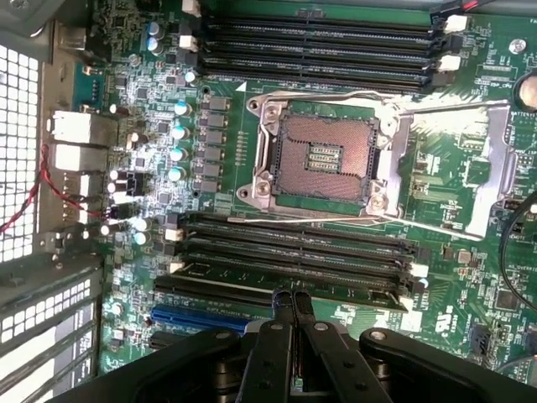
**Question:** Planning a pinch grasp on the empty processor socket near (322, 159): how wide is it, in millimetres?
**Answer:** 56 mm

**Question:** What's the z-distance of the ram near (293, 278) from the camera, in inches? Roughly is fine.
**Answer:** 8 in

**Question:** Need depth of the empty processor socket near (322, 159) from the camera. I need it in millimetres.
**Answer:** 202 mm

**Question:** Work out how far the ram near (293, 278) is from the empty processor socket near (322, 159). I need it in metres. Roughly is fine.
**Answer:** 0.08 m

